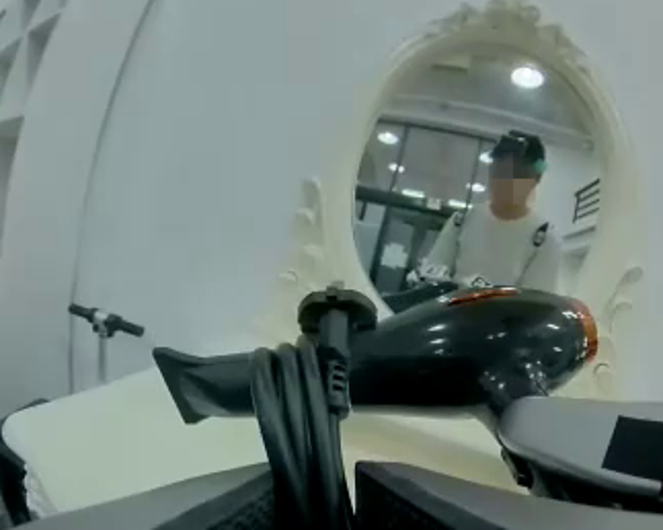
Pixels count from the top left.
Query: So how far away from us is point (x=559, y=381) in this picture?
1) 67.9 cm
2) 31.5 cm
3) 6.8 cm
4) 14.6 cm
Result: 4
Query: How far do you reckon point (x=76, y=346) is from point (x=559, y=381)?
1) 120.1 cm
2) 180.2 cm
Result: 1
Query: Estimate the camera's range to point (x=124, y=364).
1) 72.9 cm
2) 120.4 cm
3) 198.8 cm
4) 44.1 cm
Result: 1
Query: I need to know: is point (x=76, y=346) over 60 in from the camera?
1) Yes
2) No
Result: 2
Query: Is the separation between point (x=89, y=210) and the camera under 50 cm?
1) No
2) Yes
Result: 1
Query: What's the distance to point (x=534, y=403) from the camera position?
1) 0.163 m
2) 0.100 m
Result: 2
